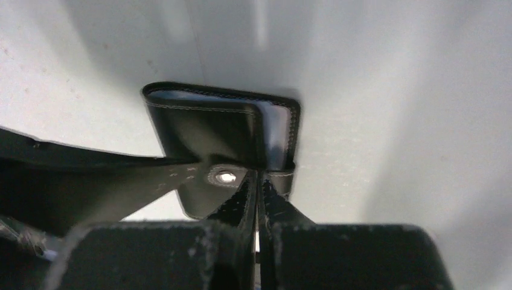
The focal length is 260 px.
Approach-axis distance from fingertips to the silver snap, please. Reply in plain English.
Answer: The remaining forward travel before the fingers are even with the silver snap is 0.8 cm.
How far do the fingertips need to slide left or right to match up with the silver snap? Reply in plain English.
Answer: The off-center distance of the silver snap from the gripper centerline is 2.1 cm to the left.
